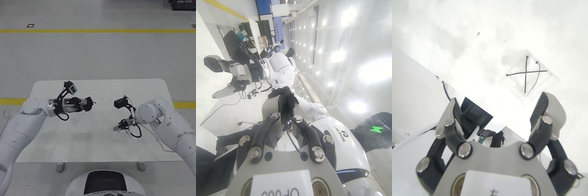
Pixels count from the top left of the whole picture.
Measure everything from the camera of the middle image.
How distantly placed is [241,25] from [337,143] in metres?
3.259

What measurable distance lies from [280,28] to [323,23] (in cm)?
252.3

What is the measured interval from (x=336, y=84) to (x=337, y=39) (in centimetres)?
211.6

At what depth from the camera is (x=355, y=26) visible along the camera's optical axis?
10.846 ft

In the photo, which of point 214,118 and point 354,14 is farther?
point 354,14

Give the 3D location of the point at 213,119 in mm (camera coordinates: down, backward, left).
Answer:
(298, -1052, 1089)

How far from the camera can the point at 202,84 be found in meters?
0.324

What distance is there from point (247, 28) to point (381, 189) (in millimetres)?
6439

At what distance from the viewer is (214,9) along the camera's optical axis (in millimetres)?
1366

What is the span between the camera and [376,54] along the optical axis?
2.928m

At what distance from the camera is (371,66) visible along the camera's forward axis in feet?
10.261

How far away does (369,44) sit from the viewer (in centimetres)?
301.8

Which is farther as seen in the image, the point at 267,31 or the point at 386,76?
the point at 386,76

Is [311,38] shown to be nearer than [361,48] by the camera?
No

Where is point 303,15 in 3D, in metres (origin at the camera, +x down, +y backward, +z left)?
(-5.406, -5.448, -0.626)

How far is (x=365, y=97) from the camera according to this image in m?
3.534

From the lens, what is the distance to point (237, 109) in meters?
1.604

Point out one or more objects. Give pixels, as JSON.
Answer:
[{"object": "black zip tie", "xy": [290, 100]}]
